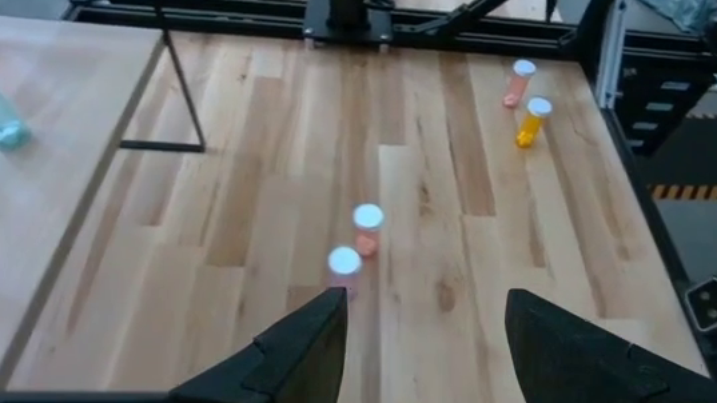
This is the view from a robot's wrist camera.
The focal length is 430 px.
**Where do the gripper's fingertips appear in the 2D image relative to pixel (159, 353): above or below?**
In the 2D image, the gripper's fingertips are above pixel (159, 353).

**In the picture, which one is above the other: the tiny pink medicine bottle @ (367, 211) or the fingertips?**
The tiny pink medicine bottle @ (367, 211) appears above the fingertips in the picture.

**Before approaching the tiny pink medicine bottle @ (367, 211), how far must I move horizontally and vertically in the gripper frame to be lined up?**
Go 1.4 inches to the left and 2.4 inches down.

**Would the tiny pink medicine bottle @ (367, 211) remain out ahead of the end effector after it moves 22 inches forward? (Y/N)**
N.

